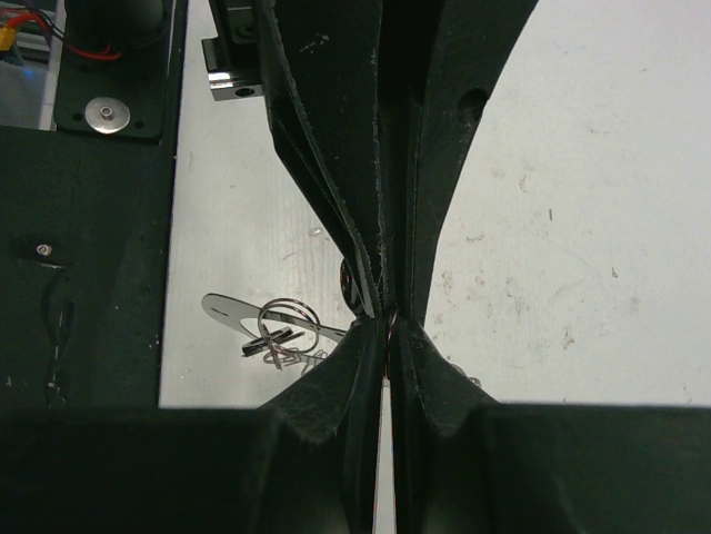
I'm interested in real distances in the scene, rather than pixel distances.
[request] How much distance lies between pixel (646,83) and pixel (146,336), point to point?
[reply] I'd say 0.60 m.
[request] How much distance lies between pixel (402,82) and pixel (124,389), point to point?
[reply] I'd say 0.31 m.
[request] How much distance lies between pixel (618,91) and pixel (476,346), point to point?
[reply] I'd say 0.36 m.
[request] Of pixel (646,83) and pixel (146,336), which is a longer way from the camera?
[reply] Farther: pixel (646,83)
